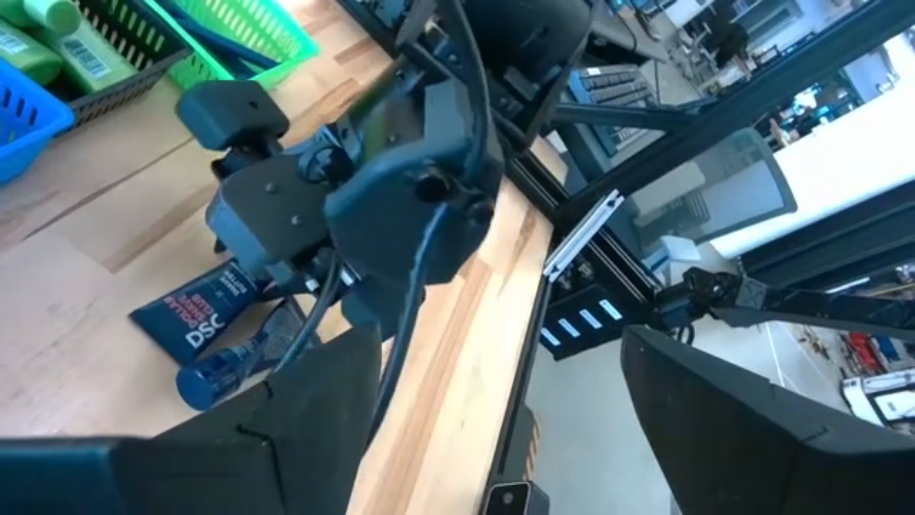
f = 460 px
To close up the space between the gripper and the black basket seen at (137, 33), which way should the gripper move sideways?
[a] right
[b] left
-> b
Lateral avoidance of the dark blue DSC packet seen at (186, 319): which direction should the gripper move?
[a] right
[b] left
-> a
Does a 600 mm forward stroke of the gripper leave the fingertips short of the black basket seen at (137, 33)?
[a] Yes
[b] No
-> b
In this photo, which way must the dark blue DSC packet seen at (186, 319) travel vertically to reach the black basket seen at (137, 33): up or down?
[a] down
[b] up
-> b
